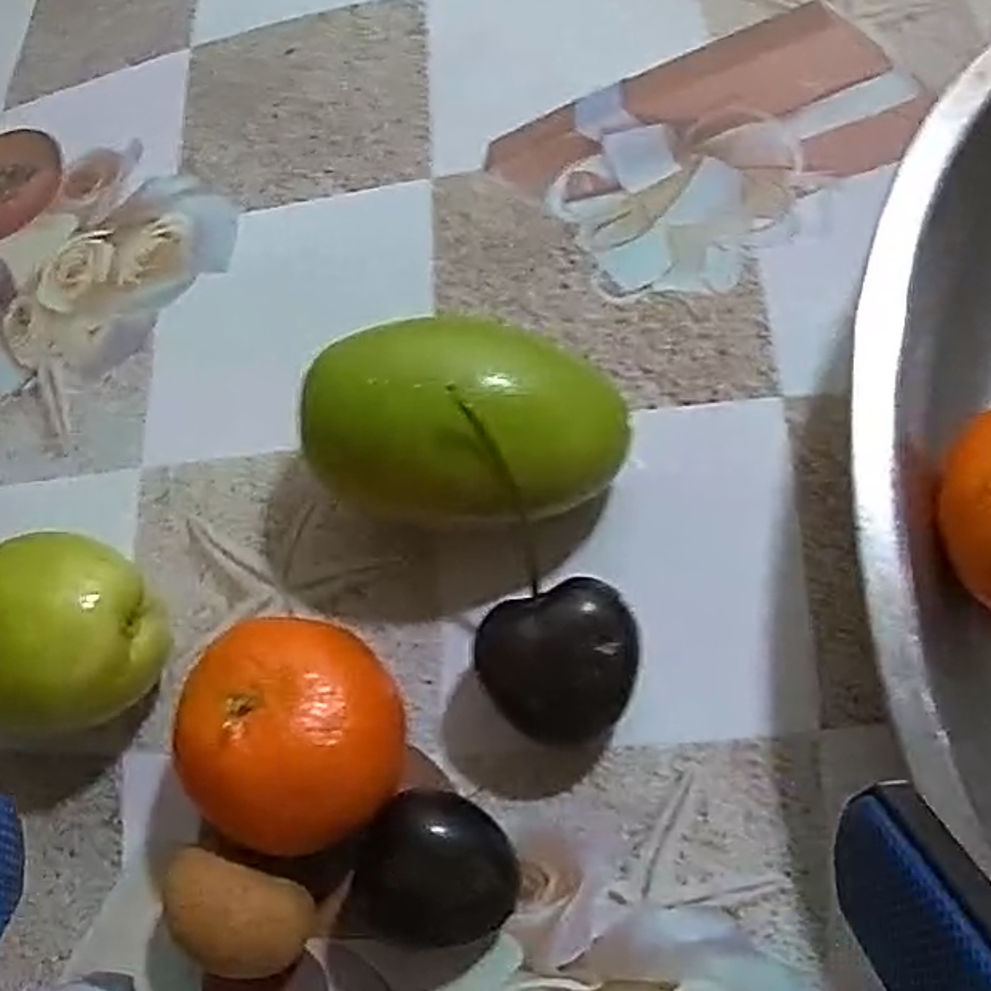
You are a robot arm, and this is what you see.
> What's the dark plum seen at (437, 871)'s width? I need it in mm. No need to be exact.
about 26 mm
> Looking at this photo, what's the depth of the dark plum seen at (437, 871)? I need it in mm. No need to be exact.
about 144 mm
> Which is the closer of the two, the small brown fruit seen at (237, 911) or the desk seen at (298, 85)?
the small brown fruit
